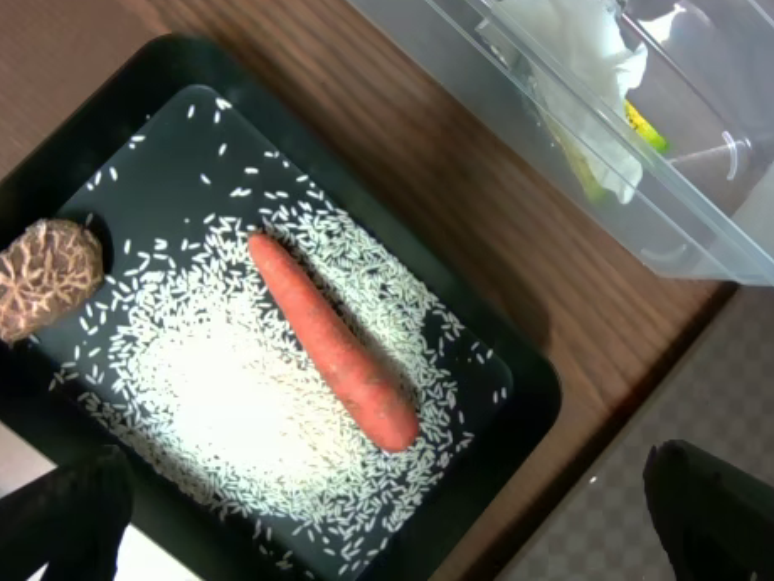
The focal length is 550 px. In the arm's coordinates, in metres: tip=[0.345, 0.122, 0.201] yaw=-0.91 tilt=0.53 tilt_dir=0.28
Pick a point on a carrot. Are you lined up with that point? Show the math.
Carrot: pixel (362, 381)
Where the gripper would land: (308, 357)
Error right in the image ≈ 0.026 m
Error up in the image ≈ -0.011 m
Image right, in the arm's axes = (cos(yaw), sin(yaw)) = (cos(-0.91), sin(-0.91)) = (0.614, -0.790)
Image up, in the arm's axes = (-sin(yaw), cos(yaw)) = (0.790, 0.614)
Move = error right × image right + error up × image up = 0.026 × (0.614, -0.790) + (-0.011) × (0.790, 0.614) = (0.007, -0.027) m
New position = tip + move = (0.345, 0.122) + (0.007, -0.027) = (0.352, 0.095) m
Distance to move = √(0.007² + (-0.027)²) = 0.028 m
Lined up (within 0.02 m)? 0.028 ≥ 0.02, so no
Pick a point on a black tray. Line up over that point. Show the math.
Black tray: pixel (0, 376)
Where the gripper would land: (308, 357)
Error right in the image ≈ -0.149 m
Error up in the image ≈ -0.009 m
Image right, in the arm's axes = (cos(yaw), sin(yaw)) = (cos(-0.91), sin(-0.91)) = (0.614, -0.790)
Image up, in the arm's axes = (-sin(yaw), cos(yaw)) = (0.790, 0.614)
Move = error right × image right + error up × image up = -0.149 × (0.614, -0.790) + (-0.009) × (0.790, 0.614) = (-0.099, 0.112) m
New position = tip + move = (0.345, 0.122) + (-0.099, 0.112) = (0.246, 0.234) m
Distance to move = √((-0.099)² + 0.112²) = 0.149 m
Already lined up (within 0.02 m)? 0.149 ≥ 0.02, so no
